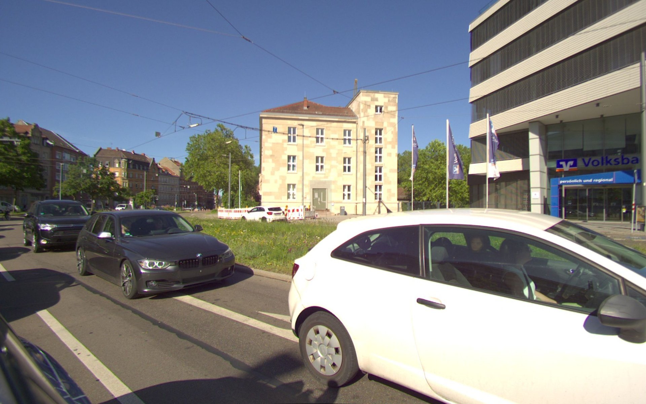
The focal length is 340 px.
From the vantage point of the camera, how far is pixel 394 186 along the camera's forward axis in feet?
140

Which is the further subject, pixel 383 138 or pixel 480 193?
pixel 383 138

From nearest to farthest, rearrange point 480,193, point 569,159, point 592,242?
point 592,242
point 569,159
point 480,193

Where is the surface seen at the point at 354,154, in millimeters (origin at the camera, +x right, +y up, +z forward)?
(4671, 5924, 43591)

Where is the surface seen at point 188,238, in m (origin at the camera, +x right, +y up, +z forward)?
(-2.26, -0.65, 5.88)

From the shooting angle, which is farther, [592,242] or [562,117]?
[562,117]

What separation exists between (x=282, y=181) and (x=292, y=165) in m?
2.47

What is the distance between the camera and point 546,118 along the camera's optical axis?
2740 cm

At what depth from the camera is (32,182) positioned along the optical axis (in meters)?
46.6

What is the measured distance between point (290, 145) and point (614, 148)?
31159 millimetres

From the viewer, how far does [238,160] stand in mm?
69816

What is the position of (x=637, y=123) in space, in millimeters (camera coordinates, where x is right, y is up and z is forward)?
(24425, 5743, 25697)

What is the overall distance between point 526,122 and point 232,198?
38407mm

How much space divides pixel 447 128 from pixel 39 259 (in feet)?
74.0

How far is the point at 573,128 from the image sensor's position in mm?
28418

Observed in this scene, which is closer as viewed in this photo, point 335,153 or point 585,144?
point 585,144

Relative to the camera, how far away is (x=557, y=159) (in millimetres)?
28746

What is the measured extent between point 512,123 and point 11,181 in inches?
2332

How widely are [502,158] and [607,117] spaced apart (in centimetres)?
810

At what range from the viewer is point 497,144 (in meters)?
21.1

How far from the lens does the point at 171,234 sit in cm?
625

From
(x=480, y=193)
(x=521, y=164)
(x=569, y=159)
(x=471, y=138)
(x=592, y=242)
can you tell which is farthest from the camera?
(x=480, y=193)

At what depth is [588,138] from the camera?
27.6 m
